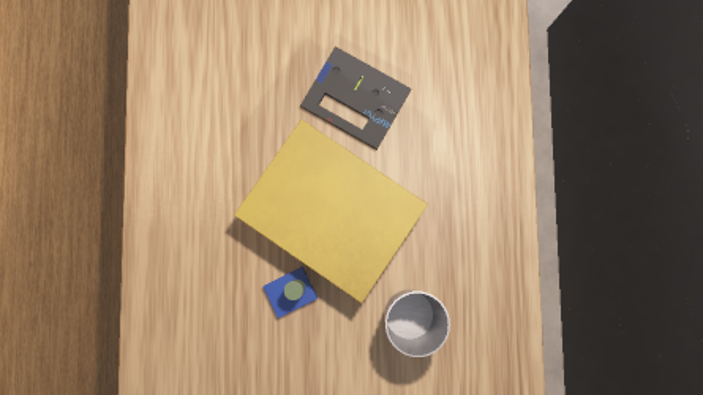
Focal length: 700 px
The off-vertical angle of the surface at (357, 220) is 90 degrees.
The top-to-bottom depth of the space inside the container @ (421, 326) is 13.3 cm.
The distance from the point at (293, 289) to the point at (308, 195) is 13.0 cm.
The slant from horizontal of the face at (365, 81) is 1 degree.
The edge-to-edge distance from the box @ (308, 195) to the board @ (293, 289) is 0.9 cm.
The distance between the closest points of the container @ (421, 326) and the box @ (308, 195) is 3.1 cm.
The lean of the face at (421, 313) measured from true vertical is 90 degrees.
